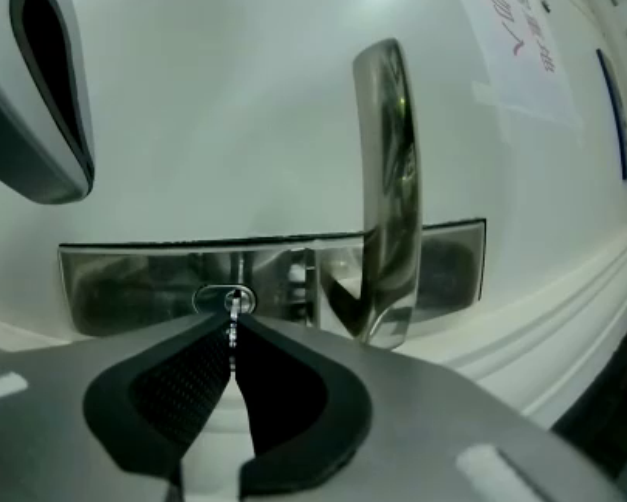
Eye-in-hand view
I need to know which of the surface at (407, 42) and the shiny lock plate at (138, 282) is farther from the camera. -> surface at (407, 42)
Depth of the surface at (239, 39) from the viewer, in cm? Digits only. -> 11.4
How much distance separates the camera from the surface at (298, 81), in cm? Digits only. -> 13.2
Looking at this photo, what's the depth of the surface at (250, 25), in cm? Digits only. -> 11.3
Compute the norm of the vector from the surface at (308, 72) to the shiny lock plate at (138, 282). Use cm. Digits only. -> 18.4
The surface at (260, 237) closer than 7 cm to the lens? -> nope
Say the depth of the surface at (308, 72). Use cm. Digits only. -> 13.2
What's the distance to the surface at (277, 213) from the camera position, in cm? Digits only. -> 14.8
